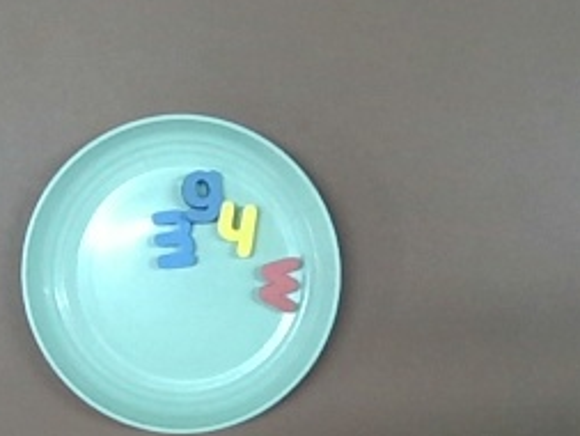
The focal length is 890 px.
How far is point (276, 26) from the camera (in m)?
0.570
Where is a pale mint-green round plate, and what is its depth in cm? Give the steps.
Pixel: (170, 349)
Opposite edges: (21, 274), (340, 274)
Size in pixels = 340 − 21 = 319 px
True size ≈ 20.0 cm
Depth = focal length × true size / size in pixels = 890 × 20.0 / 319 = 55.8 cm
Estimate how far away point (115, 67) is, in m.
0.573
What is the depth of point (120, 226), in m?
0.575
